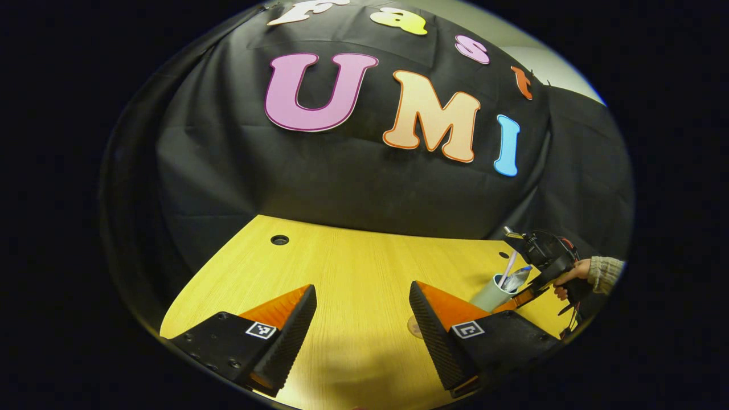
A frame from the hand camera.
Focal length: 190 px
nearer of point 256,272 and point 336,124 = point 256,272
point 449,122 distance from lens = 18.9 inches
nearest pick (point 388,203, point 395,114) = point 395,114
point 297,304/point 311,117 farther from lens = point 311,117
